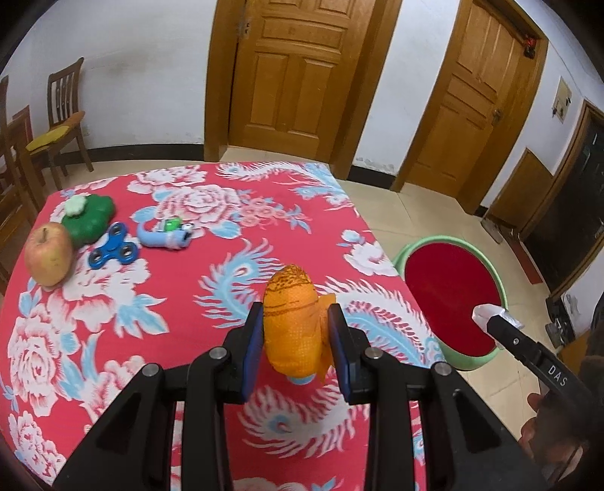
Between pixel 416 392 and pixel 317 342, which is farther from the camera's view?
pixel 317 342

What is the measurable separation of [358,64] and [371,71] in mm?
210

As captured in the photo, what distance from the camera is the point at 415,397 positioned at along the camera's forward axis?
0.202 ft

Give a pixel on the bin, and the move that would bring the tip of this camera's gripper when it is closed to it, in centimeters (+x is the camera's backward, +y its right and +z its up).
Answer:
(445,238), offset (-23.9, 27.0, 5.7)

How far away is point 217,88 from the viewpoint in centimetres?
106.8

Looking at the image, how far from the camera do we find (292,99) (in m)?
1.331

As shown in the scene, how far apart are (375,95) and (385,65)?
210 mm

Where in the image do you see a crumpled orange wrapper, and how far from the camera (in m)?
(290, 317), 0.103 m

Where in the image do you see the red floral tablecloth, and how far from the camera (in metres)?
(181, 309), 0.189 metres

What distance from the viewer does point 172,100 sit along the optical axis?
41.50 inches

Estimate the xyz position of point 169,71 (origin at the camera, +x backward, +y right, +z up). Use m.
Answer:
(-0.902, -0.769, 1.057)

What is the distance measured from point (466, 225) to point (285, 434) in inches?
80.00

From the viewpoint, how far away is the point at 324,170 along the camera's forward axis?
1.341ft

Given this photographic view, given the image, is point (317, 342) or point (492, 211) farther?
point (492, 211)

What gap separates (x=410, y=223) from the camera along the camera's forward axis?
137.1 centimetres

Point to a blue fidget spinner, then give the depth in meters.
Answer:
(113, 251), 0.203 meters

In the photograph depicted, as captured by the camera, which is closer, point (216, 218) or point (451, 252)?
point (216, 218)

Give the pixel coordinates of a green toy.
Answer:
(88, 218)

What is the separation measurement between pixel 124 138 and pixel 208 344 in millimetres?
1776

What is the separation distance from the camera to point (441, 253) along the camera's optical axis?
15.26 inches

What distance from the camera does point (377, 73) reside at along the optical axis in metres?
0.974

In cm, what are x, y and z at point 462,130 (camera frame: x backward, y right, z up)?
(-134.4, 131.2, 96.1)

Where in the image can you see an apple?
(50,252)
